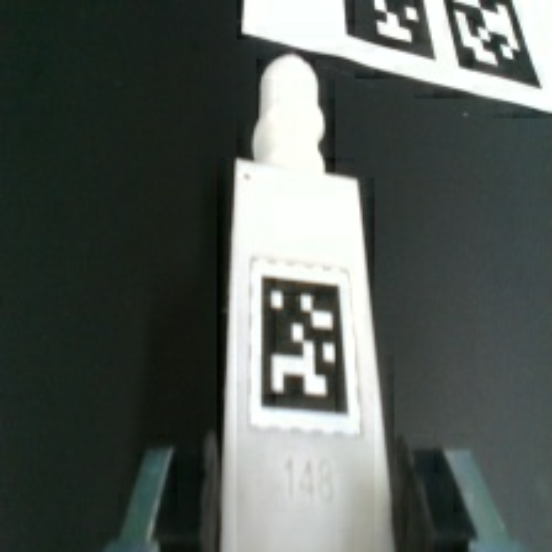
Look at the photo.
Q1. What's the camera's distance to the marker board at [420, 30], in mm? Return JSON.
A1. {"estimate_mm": 207}

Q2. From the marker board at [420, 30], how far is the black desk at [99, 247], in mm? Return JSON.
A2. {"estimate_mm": 169}

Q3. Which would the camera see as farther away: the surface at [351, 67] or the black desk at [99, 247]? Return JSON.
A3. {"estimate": "surface at [351, 67]"}

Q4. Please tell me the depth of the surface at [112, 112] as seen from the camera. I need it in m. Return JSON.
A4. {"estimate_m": 0.150}

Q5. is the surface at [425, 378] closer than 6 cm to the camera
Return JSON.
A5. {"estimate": false}

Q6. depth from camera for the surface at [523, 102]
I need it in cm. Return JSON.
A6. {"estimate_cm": 20.1}

